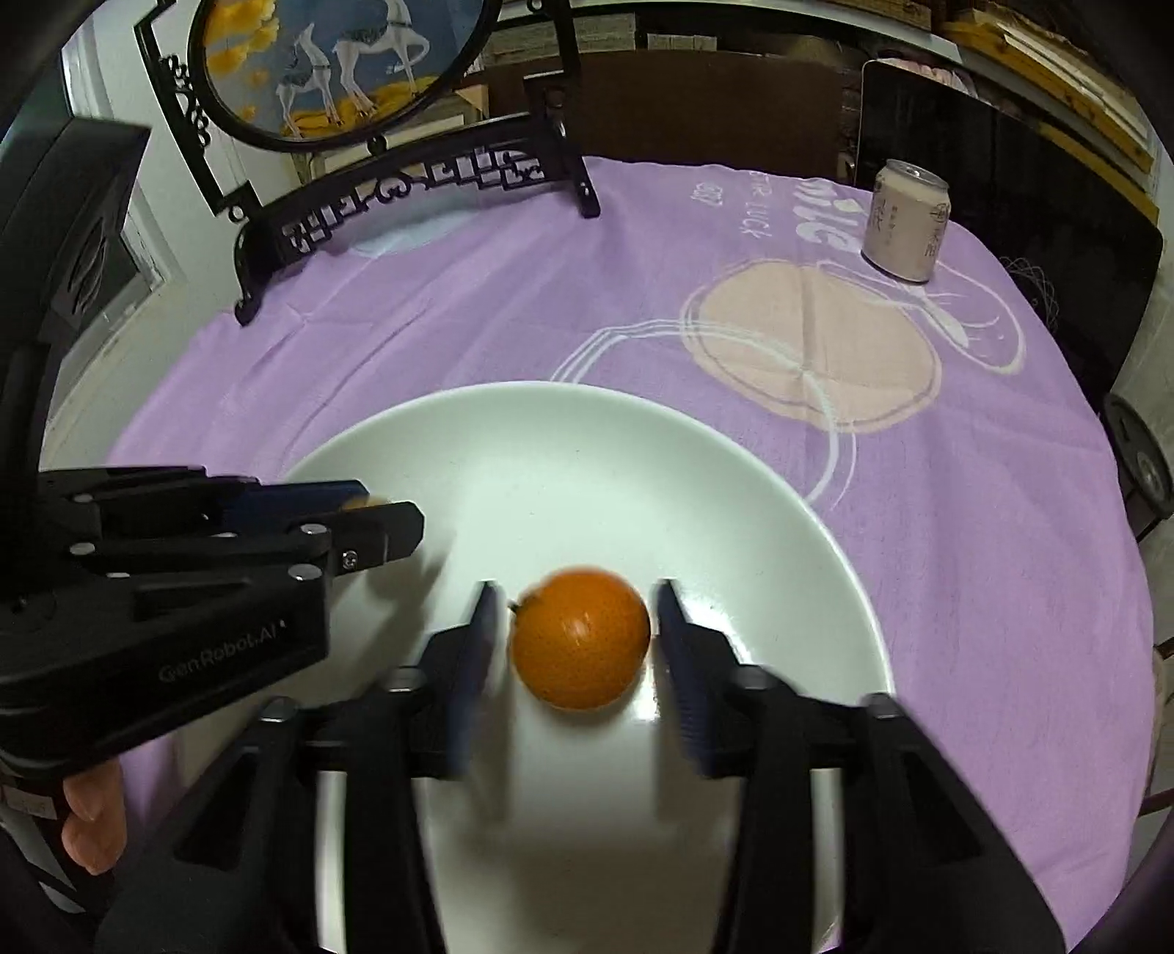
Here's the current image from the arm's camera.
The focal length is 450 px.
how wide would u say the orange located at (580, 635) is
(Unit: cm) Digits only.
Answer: 3.6
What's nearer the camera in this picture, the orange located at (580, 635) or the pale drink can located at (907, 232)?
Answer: orange
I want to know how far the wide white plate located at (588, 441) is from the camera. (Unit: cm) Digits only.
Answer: 17.1
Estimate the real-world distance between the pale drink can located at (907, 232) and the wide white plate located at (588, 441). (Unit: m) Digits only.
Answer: 0.293
